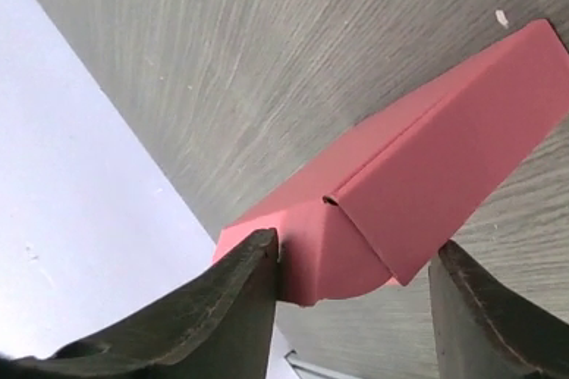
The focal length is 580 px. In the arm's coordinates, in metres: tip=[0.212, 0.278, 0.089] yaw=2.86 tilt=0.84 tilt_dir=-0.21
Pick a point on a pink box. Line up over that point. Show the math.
Pink box: at (364, 215)
Where the gripper would land: (532, 112)
Gap right in the picture: about 0.006 m, after correcting for the viewing angle (in raw pixels, the point is left of the landing spot)
Gap up in the picture: about 0.026 m, after correcting for the viewing angle (in raw pixels, the point is below the landing spot)
Picture right, in the arm's axes = (cos(yaw), sin(yaw)) = (cos(2.86), sin(2.86)) = (-0.961, 0.278)
Picture up, in the arm's axes = (-sin(yaw), cos(yaw)) = (-0.278, -0.961)
Move = gap right * picture right + gap up * picture up = 0.006 * (-0.961, 0.278) + 0.026 * (-0.278, -0.961) = (-0.013, -0.023) m
New position = tip + move = (0.212, 0.278) + (-0.013, -0.023) = (0.199, 0.255) m
Distance to move = sqrt((-0.013)^2 + (-0.023)^2) = 0.026 m
Lined up already (within 0.02 m)? 0.026 >= 0.02, so no
